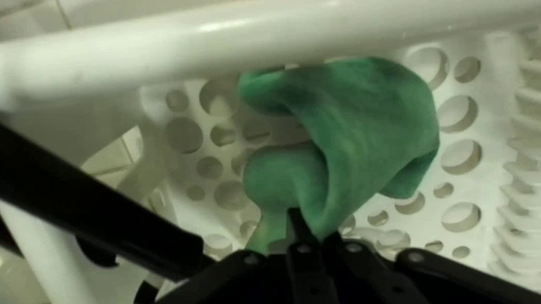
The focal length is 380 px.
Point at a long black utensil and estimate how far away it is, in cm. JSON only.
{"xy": [66, 179], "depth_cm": 14.0}
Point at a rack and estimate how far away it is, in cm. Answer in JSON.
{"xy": [168, 51], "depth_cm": 11.3}
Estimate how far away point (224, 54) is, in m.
0.112
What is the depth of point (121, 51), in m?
0.114
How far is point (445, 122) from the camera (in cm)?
22.0
